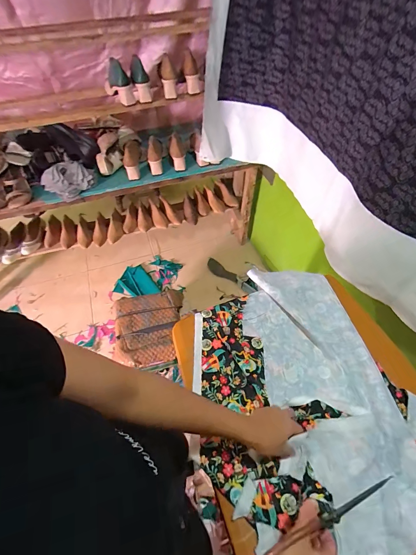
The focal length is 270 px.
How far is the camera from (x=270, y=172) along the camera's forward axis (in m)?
1.347

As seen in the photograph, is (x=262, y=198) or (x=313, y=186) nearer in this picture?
(x=313, y=186)

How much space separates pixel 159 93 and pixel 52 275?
1.206 m

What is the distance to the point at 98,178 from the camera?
1174 millimetres

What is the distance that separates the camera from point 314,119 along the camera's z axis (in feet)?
2.966

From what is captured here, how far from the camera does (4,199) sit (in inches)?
42.98

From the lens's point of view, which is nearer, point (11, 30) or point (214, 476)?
point (214, 476)

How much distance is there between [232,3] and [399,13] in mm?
649

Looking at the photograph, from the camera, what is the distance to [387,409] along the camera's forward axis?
53.1 centimetres

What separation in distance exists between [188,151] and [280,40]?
21.25 inches

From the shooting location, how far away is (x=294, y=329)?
65.6cm

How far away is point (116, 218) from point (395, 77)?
4.511ft

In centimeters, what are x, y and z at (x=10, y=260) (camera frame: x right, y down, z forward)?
(-104.1, -9.2, 144.1)

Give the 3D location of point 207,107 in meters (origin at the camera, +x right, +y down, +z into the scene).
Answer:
(-0.002, -0.691, 1.108)

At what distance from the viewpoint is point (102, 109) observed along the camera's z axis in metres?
1.070

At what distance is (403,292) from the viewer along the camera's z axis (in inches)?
29.43

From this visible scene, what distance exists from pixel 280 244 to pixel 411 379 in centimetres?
108.3

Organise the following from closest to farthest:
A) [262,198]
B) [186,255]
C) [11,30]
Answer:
1. [11,30]
2. [262,198]
3. [186,255]

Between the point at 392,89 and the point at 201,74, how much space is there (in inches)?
29.00

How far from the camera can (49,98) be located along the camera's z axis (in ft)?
4.040

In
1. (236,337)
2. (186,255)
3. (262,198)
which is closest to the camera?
(236,337)

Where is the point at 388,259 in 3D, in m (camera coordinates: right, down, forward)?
(0.482, -0.049, 0.728)

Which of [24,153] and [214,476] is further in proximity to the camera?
[24,153]
